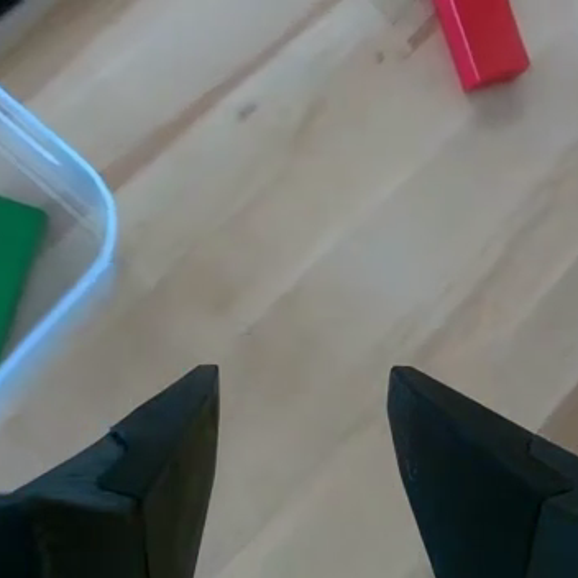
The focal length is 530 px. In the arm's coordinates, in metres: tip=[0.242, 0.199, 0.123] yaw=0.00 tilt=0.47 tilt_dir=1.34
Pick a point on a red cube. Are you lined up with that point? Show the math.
Red cube: at (488, 51)
Spot straight below the gripper: (252, 374)
Error right in the image ~ 0.114 m
Error up in the image ~ 0.157 m
Image right, in the arm's axes = (cos(yaw), sin(yaw)) = (cos(0.00), sin(0.00)) = (1.000, 0.000)
Image up, in the arm's axes = (-sin(yaw), cos(yaw)) = (0.000, 1.000)
Move = error right * image right + error up * image up = 0.114 * (1.000, 0.000) + 0.157 * (0.000, 1.000) = (0.114, 0.157) m
Goal = tip + move = (0.242, 0.199) + (0.114, 0.157) = (0.356, 0.356) m
Length of the move = sqrt(0.114**2 + 0.157**2) = 0.194 m
Lined up (within 0.02 m)? 0.194 >= 0.02, so no
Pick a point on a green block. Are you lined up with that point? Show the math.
Green block: at (4, 243)
Spot straight below the gripper: (252, 374)
Error right in the image ~ -0.107 m
Error up in the image ~ 0.056 m
Image right, in the arm's axes = (cos(yaw), sin(yaw)) = (cos(0.00), sin(0.00)) = (1.000, 0.000)
Image up, in the arm's axes = (-sin(yaw), cos(yaw)) = (0.000, 1.000)
Move = error right * image right + error up * image up = -0.107 * (1.000, 0.000) + 0.056 * (0.000, 1.000) = (-0.107, 0.056) m
Goal = tip + move = (0.242, 0.199) + (-0.107, 0.056) = (0.135, 0.255) m
Length of the move = sqrt((-0.107)**2 + 0.056**2) = 0.121 m
Lined up (within 0.02 m)? 0.121 >= 0.02, so no
